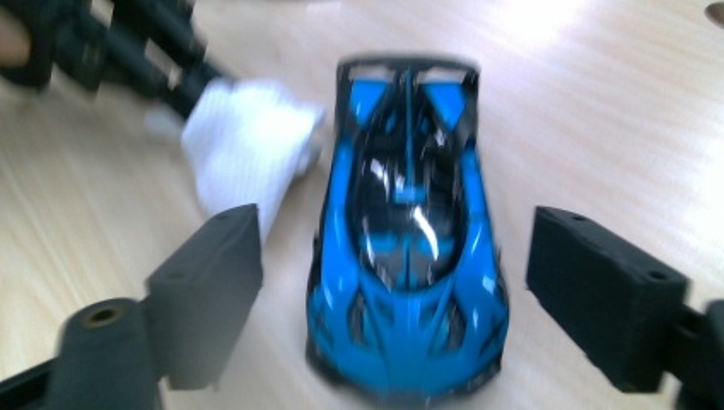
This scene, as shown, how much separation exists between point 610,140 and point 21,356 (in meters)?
0.275

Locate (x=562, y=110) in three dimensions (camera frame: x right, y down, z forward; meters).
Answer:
(0.113, -0.053, 0.207)

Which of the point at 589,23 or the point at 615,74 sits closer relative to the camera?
the point at 615,74

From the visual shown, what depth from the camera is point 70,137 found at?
0.655 feet

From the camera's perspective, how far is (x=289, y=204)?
6.77 inches

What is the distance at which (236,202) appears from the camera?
0.145 m

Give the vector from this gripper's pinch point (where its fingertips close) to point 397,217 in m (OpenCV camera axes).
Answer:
(0.004, -0.002, 0.021)

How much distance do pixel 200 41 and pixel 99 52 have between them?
4.4 centimetres

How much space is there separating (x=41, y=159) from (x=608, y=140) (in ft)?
0.968

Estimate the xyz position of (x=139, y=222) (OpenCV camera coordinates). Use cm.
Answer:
(-10.0, 0.8, 16.7)

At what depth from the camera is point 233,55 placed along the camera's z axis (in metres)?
0.243

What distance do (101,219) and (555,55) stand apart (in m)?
0.274

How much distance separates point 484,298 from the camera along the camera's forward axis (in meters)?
0.119

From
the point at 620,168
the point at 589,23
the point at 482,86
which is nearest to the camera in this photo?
the point at 620,168

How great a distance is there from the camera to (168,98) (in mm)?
158

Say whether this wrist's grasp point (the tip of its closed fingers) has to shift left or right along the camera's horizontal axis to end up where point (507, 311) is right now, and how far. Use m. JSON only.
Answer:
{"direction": "right", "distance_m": 0.038}

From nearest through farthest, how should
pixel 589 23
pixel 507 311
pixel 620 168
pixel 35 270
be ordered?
1. pixel 507 311
2. pixel 35 270
3. pixel 620 168
4. pixel 589 23

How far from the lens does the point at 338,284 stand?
0.402ft

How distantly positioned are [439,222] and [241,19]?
228mm

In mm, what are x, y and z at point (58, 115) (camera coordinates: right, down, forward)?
(-173, -51, 211)

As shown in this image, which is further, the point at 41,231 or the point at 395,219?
the point at 41,231

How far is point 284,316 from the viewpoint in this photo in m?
0.141

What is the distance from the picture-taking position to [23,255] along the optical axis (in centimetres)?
15.8

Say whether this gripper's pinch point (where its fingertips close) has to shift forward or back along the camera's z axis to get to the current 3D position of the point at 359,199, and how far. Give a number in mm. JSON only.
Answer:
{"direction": "forward", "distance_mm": 28}

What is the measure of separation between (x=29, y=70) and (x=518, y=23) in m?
0.277

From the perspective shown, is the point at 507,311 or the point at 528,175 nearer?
the point at 507,311

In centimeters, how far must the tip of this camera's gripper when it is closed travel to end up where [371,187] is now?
3.2
